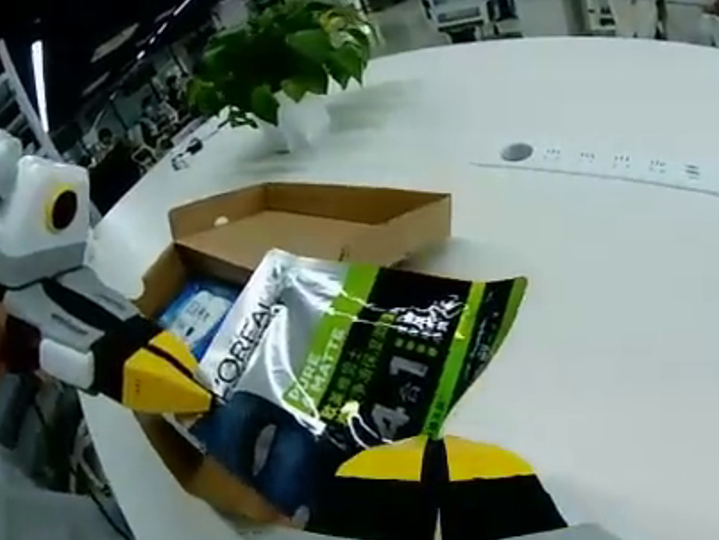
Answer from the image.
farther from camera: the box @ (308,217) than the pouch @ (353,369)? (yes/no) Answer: yes
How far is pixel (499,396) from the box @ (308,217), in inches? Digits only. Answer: 12.5
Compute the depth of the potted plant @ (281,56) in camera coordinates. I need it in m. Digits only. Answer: 0.568
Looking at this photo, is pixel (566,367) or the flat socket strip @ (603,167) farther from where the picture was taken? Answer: flat socket strip @ (603,167)
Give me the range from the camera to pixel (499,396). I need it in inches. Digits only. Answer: 9.1
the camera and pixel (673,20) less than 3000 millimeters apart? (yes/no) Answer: yes
